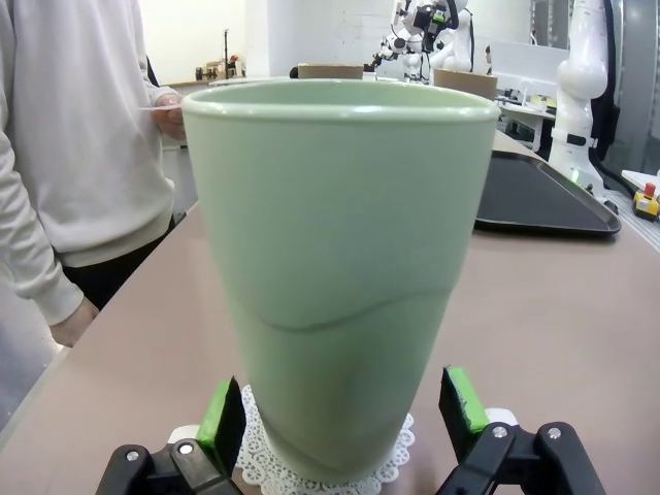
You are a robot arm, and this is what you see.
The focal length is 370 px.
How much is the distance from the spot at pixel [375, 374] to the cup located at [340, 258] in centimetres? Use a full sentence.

The estimated distance from the cup located at [340, 258] to the spot at pixel [375, 374] is 4.4cm.

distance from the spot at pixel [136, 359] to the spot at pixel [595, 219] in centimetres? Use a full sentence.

The direct distance between the spot at pixel [136, 359] and the spot at pixel [595, 219] works out to 53.9cm.

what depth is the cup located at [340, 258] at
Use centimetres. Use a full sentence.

Measured from the camera, the cup located at [340, 258] is 7.7cm away.

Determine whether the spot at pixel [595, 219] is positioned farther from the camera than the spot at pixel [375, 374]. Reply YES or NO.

YES

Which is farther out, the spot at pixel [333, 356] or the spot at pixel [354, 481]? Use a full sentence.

Comparing how far the spot at pixel [333, 356] and the spot at pixel [354, 481] are from the camera, the farther is the spot at pixel [354, 481].

